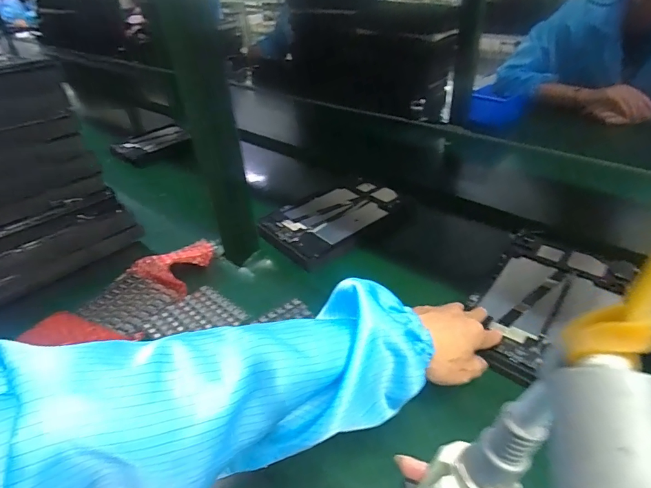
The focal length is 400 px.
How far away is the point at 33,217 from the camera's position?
498mm

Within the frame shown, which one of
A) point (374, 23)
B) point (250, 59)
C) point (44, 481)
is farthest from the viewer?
point (250, 59)

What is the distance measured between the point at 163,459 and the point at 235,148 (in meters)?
0.906

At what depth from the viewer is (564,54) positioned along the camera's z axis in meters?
1.053

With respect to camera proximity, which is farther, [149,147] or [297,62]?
[297,62]

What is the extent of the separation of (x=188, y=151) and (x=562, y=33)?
101.1cm

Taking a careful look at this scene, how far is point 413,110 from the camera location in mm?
1038

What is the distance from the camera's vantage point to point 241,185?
3.320 ft

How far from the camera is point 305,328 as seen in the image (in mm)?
295

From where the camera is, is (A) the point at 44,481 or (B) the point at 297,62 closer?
(A) the point at 44,481

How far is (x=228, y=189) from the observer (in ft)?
3.300

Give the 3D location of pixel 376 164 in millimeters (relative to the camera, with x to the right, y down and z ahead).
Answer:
(128, -199, 986)

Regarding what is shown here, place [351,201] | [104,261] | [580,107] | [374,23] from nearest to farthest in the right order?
[104,261] < [351,201] < [580,107] < [374,23]

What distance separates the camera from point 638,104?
3.054 feet

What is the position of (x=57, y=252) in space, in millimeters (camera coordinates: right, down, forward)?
(-354, 11, 522)

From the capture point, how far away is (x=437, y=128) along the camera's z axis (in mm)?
1002

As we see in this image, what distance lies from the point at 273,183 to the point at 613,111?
836 mm

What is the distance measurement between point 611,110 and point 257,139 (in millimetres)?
874

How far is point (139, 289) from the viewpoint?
1.839 feet

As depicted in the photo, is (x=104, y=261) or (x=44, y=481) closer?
(x=44, y=481)

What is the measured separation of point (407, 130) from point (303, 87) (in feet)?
2.173

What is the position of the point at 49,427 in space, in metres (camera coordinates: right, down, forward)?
(-0.126, 0.084, 0.181)

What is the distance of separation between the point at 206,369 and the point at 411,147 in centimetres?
86.7
